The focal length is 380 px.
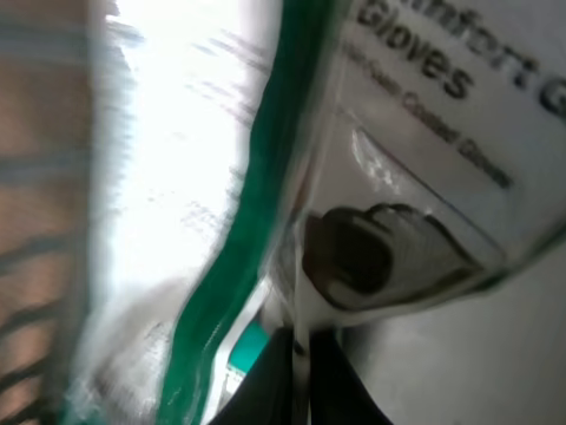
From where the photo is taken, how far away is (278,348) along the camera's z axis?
3.17 inches

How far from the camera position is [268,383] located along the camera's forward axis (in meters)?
0.067

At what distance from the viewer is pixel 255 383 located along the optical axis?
6.7cm

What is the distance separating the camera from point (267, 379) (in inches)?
2.69
